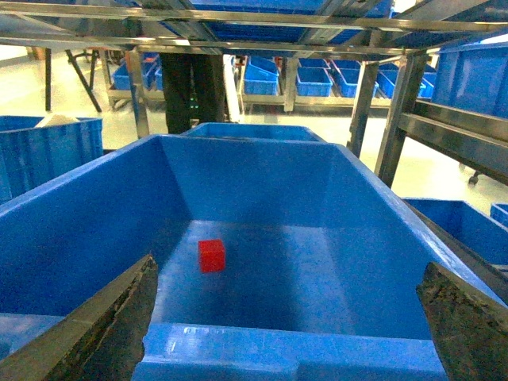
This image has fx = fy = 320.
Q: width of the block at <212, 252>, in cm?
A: Approx. 3.7 cm
